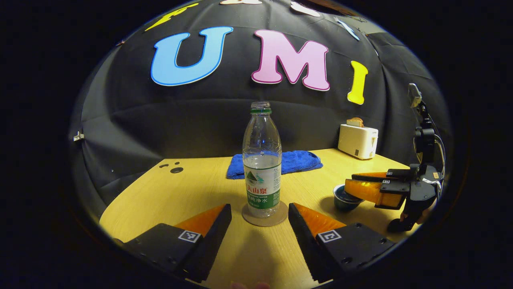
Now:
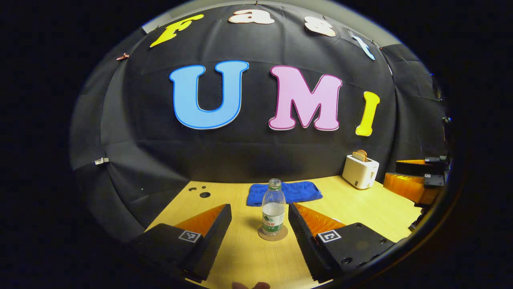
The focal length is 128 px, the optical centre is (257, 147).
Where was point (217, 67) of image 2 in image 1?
[201, 32]
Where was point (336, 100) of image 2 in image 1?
[323, 63]
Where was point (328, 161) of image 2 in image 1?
[320, 130]
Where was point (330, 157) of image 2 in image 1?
[322, 125]
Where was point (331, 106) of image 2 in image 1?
[319, 67]
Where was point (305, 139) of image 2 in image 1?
[293, 99]
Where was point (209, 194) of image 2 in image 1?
[182, 169]
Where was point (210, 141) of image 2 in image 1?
[184, 100]
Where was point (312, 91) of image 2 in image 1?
[297, 51]
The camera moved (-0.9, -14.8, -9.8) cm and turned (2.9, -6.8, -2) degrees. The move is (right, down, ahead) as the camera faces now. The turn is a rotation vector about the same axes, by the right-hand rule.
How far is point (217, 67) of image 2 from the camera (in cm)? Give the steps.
In image 1: (201, 32)
Lens distortion: too large to triangulate
Estimated depth ≈ 40.3 cm
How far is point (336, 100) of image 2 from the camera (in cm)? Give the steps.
In image 1: (323, 63)
Lens distortion: too large to triangulate
Estimated depth ≈ 48.0 cm
